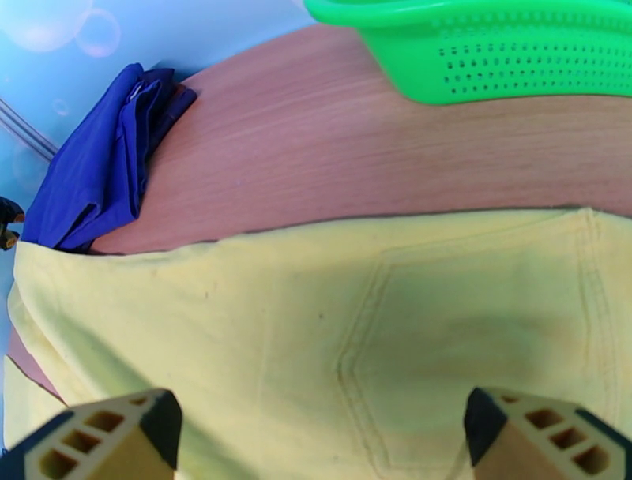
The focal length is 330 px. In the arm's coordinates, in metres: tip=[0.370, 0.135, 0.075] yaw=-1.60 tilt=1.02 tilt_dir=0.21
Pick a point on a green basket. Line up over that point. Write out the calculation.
Green basket: pixel (444, 52)
Spot straight below the gripper: (375, 411)
Error right in the image ≈ 0.068 m
Error up in the image ≈ 0.162 m
Image right, in the arm's axes = (cos(yaw), sin(yaw)) = (cos(-1.60), sin(-1.60)) = (-0.029, -1.000)
Image up, in the arm's axes = (-sin(yaw), cos(yaw)) = (1.000, -0.029)
Move = error right × image right + error up × image up = 0.068 × (-0.029, -1.000) + 0.162 × (1.000, -0.029) = (0.160, -0.073) m
New position = tip + move = (0.370, 0.135) + (0.160, -0.073) = (0.530, 0.062) m
Distance to move = √(0.160² + (-0.073)²) = 0.176 m
Lined up to begin with (within 0.02 m)? 0.176 ≥ 0.02, so no
